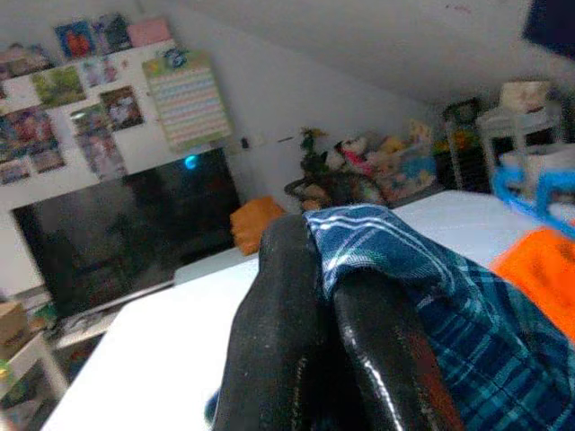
Query: At what distance from the camera does pixel 323,259 appear?
Result: 7.1 centimetres
Query: Estimate the distance between the camera and pixel 369,237.
Result: 7.3 centimetres
Query: Which is closest to the camera between pixel 477,271 and pixel 301,293?
Result: pixel 301,293
Query: Say the depth of pixel 305,296.
Result: 6.3 centimetres
Query: From the camera, how far is pixel 513,326?
Result: 8.0 centimetres
Query: Please tell me the depth of pixel 492,299 as seen from the camera.
Result: 8.2 centimetres
